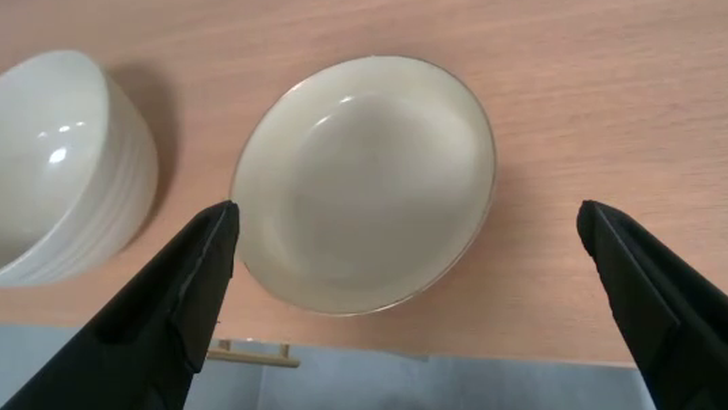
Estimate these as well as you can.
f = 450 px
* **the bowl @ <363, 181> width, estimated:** 15.5cm.
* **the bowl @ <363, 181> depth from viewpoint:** 27.1cm.
